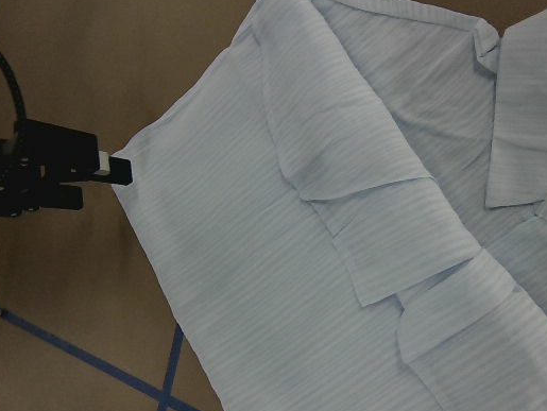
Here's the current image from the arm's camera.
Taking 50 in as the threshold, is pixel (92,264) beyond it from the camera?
no
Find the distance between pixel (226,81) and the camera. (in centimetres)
roughly 42.4 cm
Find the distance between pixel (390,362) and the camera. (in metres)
roughly 0.340 m
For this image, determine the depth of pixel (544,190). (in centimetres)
roughly 30.1 cm
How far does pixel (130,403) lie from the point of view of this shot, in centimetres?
roughly 44.8 cm
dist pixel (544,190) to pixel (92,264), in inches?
roughly 15.6 in
